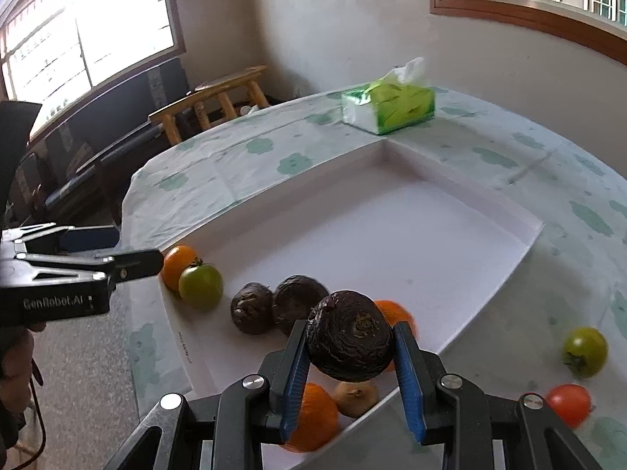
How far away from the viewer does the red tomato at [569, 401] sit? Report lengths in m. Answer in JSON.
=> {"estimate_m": 0.111}
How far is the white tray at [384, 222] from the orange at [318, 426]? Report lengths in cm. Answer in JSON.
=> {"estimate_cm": 18.4}
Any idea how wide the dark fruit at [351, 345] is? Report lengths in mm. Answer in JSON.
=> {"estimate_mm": 34}
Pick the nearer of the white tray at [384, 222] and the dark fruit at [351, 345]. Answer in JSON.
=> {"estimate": "dark fruit"}
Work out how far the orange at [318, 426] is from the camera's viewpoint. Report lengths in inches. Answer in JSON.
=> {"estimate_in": 4.6}
